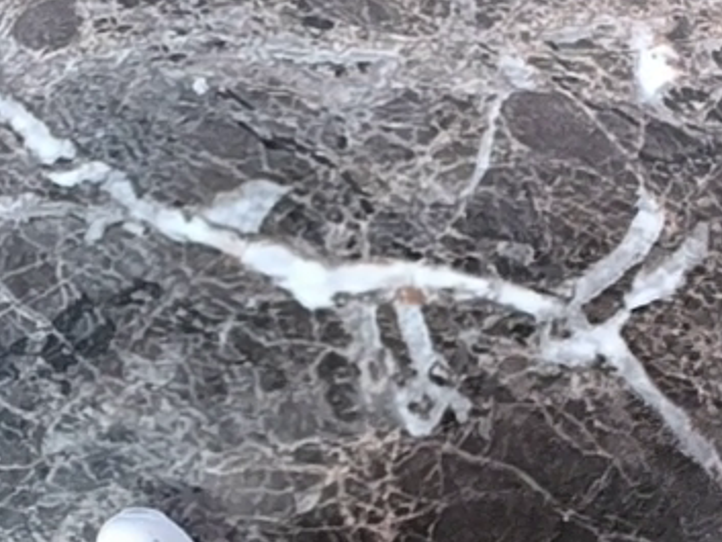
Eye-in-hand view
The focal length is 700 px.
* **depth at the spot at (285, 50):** 5 in
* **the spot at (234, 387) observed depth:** 4 in
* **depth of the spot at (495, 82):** 4 in
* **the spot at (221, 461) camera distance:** 4 in
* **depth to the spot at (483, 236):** 4 in
